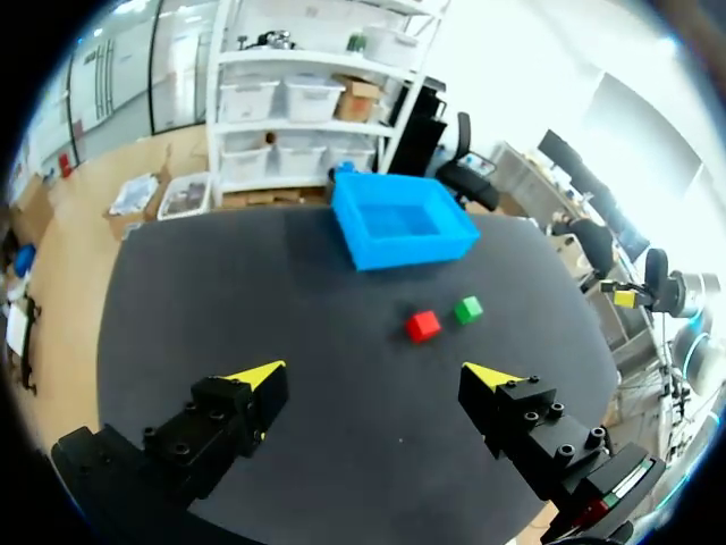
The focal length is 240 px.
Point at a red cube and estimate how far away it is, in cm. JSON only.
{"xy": [422, 326], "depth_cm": 30.4}
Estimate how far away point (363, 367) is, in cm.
27.5
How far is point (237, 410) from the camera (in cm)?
6.0
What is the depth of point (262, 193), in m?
1.375
